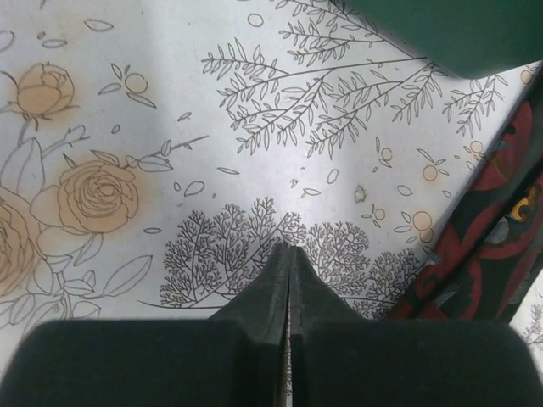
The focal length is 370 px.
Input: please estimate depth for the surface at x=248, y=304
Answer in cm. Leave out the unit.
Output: 8.7
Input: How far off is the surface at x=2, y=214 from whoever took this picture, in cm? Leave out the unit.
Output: 12.7
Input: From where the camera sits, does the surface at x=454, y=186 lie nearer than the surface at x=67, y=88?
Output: no
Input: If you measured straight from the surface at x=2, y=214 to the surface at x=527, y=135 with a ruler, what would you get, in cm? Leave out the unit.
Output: 23.8
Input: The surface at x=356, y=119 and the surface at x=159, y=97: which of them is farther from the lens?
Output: surface at x=356, y=119
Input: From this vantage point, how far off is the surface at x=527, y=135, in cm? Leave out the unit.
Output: 18.6
